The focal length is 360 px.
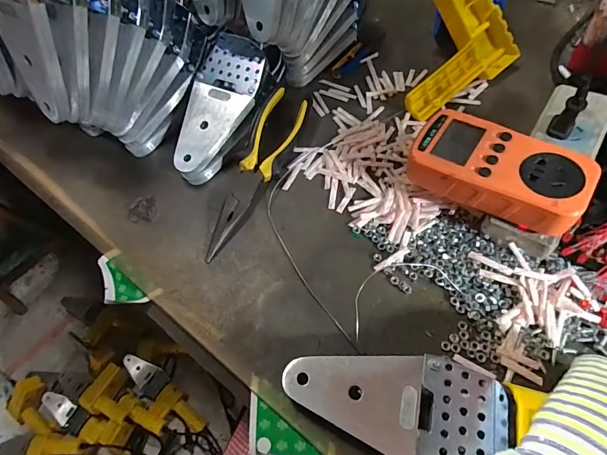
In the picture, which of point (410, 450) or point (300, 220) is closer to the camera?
point (410, 450)

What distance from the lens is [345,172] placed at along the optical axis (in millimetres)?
352

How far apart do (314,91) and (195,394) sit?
92.3 cm

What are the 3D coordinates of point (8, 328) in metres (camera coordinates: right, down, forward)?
(-0.900, 0.309, 1.107)

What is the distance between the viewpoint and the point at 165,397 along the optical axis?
2.994 ft

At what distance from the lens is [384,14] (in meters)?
0.462

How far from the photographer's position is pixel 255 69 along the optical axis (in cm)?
35.3

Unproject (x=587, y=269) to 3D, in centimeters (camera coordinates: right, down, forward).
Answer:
(22.2, 3.3, 28.4)

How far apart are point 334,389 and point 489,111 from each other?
0.319 meters

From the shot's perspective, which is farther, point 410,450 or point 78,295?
point 78,295

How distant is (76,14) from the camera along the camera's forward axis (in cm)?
26.0

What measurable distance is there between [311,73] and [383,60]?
0.087m

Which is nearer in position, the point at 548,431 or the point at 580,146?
the point at 548,431

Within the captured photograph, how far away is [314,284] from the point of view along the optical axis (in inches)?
12.01

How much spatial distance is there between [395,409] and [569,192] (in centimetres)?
19.1

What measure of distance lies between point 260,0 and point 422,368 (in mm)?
332

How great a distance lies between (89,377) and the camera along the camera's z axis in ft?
3.152

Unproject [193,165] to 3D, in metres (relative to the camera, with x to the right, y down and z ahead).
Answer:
(-0.105, -0.059, 0.348)

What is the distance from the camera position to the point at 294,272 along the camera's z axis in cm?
31.0

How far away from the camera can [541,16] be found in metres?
0.443

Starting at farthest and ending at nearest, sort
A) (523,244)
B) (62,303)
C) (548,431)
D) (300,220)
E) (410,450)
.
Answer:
(62,303), (300,220), (523,244), (410,450), (548,431)

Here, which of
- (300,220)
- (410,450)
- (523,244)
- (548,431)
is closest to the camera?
(548,431)

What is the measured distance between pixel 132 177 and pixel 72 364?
2.942 ft
